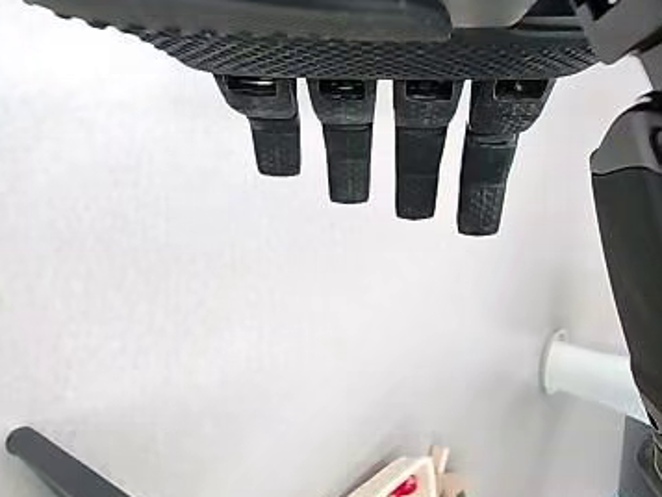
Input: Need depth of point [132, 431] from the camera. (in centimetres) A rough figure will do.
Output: Estimated at 76 centimetres.
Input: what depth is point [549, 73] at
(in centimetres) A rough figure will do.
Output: It's roughly 9 centimetres from the lens.
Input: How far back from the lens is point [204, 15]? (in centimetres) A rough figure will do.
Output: I'd say 6 centimetres.
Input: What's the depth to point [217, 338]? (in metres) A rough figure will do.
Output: I'd say 0.84 metres.
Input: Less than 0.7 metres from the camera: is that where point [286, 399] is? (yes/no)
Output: No.
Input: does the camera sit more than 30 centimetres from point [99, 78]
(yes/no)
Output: Yes.
